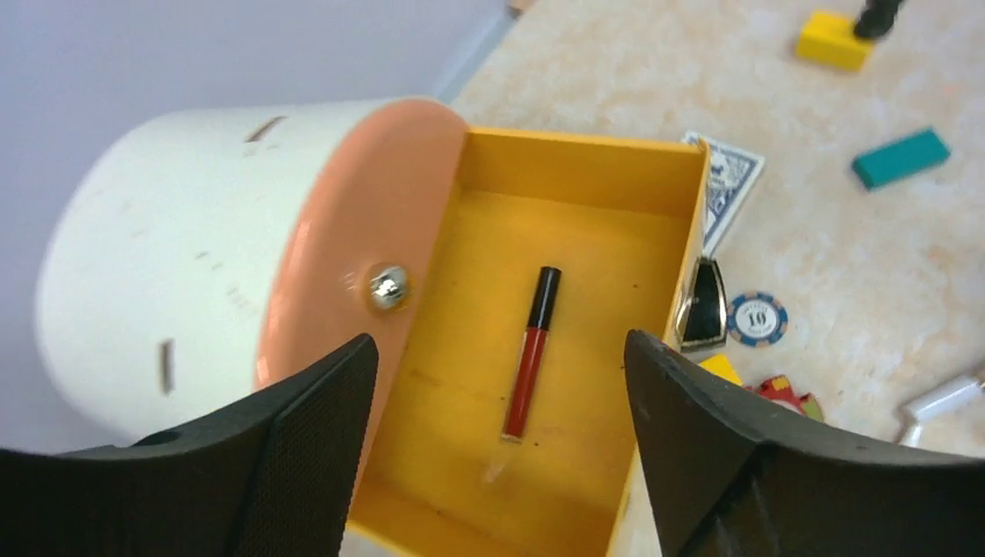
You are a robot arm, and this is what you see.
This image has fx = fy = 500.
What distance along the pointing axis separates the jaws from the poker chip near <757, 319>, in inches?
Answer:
4.9 inches.
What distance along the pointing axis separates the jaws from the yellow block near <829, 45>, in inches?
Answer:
11.9 inches.
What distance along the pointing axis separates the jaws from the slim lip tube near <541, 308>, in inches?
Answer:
3.9 inches.
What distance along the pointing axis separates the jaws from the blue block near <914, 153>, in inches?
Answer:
8.2 inches.
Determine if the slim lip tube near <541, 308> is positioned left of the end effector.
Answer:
Nope.
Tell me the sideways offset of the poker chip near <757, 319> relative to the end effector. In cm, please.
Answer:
Right 18.2 centimeters.
